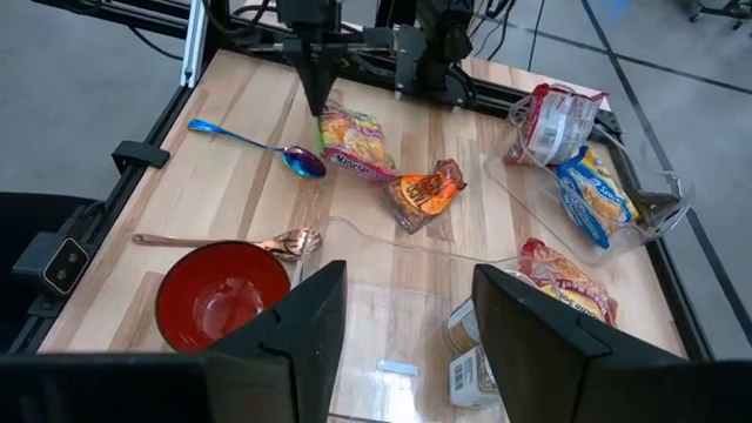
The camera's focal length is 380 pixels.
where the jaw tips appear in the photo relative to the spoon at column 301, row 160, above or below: below
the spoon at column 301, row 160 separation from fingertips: 16.8 in
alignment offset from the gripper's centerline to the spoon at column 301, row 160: left by 4.4 in; down by 2.3 in
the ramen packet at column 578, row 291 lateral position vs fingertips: right by 9.2 in
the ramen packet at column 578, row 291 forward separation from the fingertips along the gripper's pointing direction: 11.9 in
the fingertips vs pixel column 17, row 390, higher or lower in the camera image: higher
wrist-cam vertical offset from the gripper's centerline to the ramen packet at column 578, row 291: down by 7.7 in
